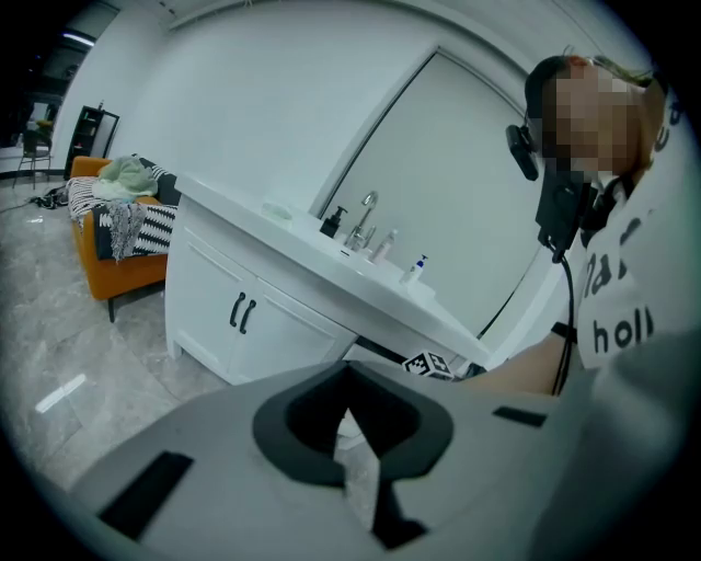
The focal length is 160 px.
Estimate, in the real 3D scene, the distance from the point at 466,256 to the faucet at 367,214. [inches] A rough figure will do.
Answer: Around 30 in, point to point.
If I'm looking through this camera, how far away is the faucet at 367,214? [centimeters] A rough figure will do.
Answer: About 69 cm from the camera.
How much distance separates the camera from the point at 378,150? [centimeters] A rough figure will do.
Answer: Close to 82 cm.
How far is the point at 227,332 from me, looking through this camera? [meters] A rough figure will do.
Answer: That's 0.43 m.
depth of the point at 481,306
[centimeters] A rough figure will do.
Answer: About 107 cm from the camera.
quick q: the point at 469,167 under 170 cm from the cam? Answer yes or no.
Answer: Yes.
